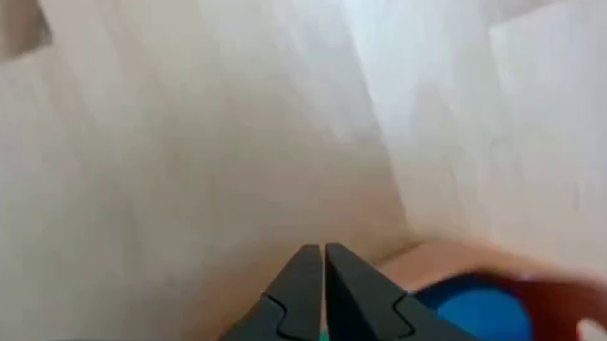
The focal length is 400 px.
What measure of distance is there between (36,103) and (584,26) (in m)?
0.20

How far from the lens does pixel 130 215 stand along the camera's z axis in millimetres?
143

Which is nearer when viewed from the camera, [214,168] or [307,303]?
[307,303]

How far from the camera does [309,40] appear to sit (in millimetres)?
141

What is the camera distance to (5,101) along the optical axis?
13.2 centimetres

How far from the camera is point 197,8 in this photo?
0.14 metres

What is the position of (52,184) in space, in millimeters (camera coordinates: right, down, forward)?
(-90, 5, 138)

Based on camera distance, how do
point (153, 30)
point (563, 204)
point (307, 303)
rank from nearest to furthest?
point (307, 303) → point (153, 30) → point (563, 204)

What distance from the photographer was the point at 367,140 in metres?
0.15

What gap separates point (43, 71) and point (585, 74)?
7.60 inches

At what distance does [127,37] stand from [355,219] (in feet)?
0.34

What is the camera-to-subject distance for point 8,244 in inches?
5.47

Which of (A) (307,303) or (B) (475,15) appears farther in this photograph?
(B) (475,15)

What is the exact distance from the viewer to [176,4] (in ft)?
0.44

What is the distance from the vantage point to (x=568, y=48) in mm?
153

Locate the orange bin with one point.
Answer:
(527, 292)

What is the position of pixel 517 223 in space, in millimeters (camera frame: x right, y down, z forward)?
(84, 21, 162)

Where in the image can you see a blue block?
[481, 313]

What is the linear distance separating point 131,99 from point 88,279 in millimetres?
69
